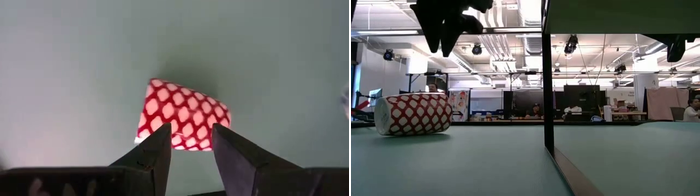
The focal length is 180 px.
Prompt: Can you tell me the distance from the gripper's fingers to the mug at 182,117? Answer in a sentence.
Response: The mug at 182,117 is 8.1 centimeters away.

